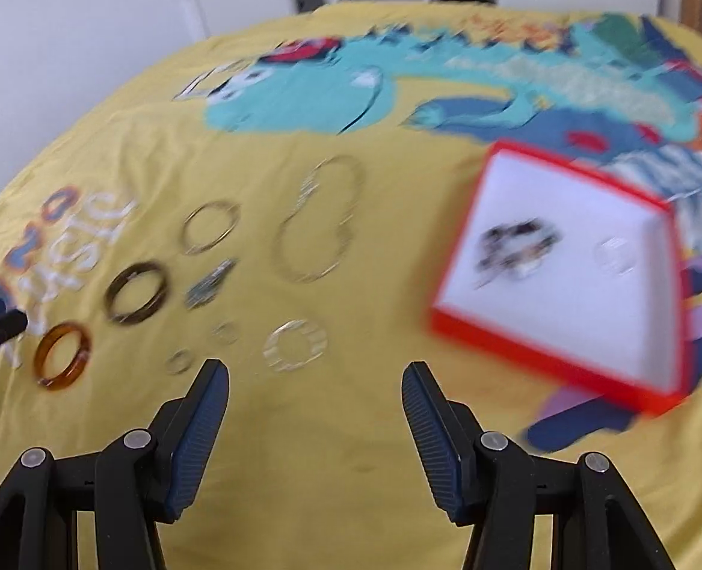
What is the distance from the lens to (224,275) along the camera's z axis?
32.0 centimetres

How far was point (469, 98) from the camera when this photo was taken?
0.458 m

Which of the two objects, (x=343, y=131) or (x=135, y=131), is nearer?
(x=343, y=131)

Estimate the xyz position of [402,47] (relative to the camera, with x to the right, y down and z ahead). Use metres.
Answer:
(0.114, -0.468, 0.623)

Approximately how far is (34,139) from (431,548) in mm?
1878

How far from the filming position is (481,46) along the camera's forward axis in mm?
611

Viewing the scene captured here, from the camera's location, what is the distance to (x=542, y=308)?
10.16 inches

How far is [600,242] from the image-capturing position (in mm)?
284

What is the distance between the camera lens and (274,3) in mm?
1446

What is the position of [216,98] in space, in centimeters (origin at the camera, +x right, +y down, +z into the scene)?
(-23.5, -33.5, 57.3)

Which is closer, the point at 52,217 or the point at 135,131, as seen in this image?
the point at 52,217

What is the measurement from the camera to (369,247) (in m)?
0.317

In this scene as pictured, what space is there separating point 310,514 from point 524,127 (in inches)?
18.28

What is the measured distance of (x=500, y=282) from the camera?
27.5cm

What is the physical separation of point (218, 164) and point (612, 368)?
467 millimetres

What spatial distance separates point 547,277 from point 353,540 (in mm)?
238

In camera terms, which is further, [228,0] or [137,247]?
[228,0]

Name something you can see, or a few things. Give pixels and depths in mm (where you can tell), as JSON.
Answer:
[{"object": "ring", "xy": [617, 254]}, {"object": "red box", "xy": [566, 374], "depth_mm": 209}, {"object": "beaded bracelet", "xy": [518, 248]}]
